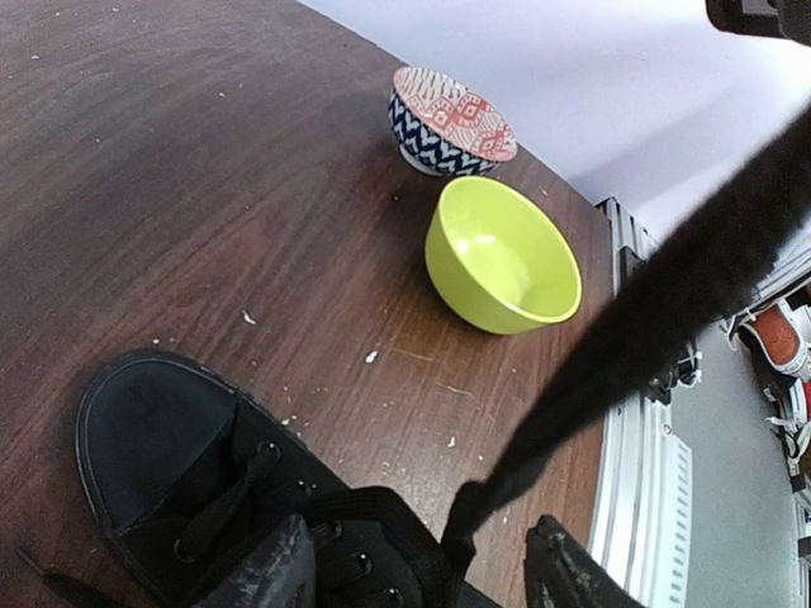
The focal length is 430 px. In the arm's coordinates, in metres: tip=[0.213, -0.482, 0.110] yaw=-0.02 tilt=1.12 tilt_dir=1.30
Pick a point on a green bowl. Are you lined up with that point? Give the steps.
Green bowl: at (502, 265)
Where the gripper would land if lowered vertically: (363, 548)
Error right in the picture ~ 0.108 m
Error up in the picture ~ 0.201 m
Picture right, in the arm's axes = (cos(yaw), sin(yaw)) = (cos(-0.02), sin(-0.02)) = (1.000, -0.020)
Picture up, in the arm's axes = (-sin(yaw), cos(yaw)) = (0.020, 1.000)
Move = error right * picture right + error up * picture up = 0.108 * (1.000, -0.020) + 0.201 * (0.020, 1.000) = (0.112, 0.199) m
Target = tip + move = (0.213, -0.482) + (0.112, 0.199) = (0.325, -0.283) m
Length of the move = sqrt(0.112**2 + 0.199**2) = 0.228 m
Lined up (within 0.02 m)? 0.228 >= 0.02, so no
